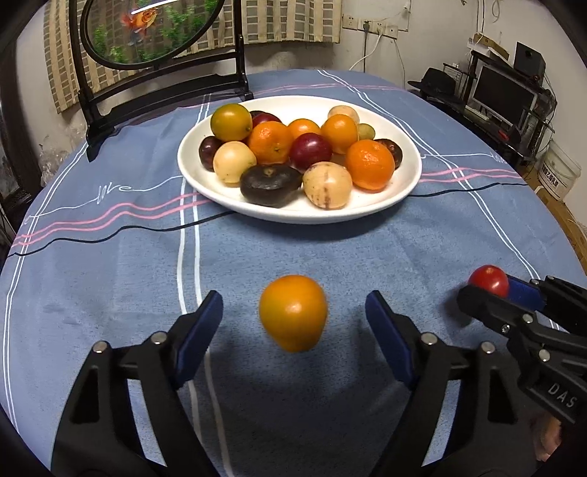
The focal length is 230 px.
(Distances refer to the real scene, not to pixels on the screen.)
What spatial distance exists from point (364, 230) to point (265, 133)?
0.121 m

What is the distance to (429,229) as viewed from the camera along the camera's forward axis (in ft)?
0.566

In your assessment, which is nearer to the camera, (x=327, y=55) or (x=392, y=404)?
(x=392, y=404)

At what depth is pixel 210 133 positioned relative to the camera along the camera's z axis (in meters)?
0.245

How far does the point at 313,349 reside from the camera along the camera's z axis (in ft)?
0.393

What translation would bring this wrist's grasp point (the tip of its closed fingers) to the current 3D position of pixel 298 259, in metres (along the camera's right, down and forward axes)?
(0.004, -0.016, 0.029)

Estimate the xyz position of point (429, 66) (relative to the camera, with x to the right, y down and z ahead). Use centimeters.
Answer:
(84.1, -102.8, 91.5)

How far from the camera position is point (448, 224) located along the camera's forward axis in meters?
0.177

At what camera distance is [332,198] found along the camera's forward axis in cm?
16.5

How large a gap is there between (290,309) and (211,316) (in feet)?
0.125

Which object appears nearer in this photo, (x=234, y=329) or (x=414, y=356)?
(x=414, y=356)

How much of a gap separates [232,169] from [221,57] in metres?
0.336

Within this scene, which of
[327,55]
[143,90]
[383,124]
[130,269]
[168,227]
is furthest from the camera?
[327,55]

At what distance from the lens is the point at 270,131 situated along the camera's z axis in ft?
0.620

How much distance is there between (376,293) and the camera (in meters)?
0.107

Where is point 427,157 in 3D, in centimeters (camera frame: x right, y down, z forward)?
(17.4, -9.7, 24.4)

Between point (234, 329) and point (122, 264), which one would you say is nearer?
point (234, 329)

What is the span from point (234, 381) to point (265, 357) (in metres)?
0.024

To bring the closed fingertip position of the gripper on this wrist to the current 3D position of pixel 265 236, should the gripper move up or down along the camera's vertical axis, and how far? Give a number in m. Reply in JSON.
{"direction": "up", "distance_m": 0.032}

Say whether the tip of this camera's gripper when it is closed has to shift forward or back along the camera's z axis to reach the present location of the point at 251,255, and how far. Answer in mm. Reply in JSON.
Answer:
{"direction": "forward", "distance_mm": 32}

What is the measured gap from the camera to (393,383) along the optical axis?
0.102 m

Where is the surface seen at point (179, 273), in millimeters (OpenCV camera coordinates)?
(-83, 30, 148)

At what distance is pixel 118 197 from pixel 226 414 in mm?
233

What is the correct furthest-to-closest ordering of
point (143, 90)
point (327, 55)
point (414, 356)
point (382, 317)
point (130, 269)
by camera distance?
point (327, 55) → point (143, 90) → point (130, 269) → point (382, 317) → point (414, 356)

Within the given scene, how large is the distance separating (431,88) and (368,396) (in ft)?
4.335

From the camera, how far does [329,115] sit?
0.266 meters

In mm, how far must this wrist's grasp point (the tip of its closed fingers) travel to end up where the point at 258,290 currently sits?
27
